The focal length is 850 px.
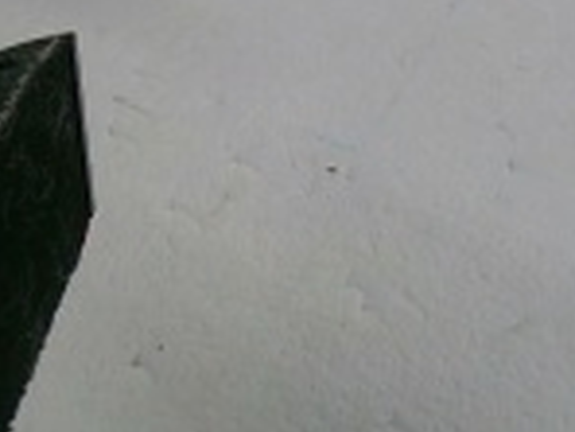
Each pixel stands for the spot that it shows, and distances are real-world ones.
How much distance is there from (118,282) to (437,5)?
11.5 cm

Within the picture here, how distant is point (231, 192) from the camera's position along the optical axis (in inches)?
7.78

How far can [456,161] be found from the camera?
0.198 m

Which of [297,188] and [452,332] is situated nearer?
[452,332]

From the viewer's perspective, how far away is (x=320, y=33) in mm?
227

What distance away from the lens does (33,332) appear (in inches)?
3.74

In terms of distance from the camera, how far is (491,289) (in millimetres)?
178

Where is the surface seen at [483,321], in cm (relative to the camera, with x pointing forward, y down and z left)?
(17.4, 2.1, -4.0)

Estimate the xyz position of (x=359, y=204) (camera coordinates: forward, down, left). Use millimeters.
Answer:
(193, -3, -16)

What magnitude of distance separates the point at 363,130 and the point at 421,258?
39 millimetres

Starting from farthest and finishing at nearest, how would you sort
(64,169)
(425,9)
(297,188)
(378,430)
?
(425,9) > (297,188) > (378,430) > (64,169)

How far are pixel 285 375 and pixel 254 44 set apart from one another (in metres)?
0.096

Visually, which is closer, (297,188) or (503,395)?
(503,395)

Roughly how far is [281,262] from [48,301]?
90 millimetres

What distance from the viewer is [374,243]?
0.613 feet

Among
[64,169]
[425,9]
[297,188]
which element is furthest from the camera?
[425,9]

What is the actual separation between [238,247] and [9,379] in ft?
0.335

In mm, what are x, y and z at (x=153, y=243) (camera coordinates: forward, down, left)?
(191, 6, 30)

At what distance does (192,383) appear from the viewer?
171mm

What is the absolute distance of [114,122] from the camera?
0.701 ft

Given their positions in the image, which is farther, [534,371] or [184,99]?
[184,99]

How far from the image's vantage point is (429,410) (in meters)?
0.164
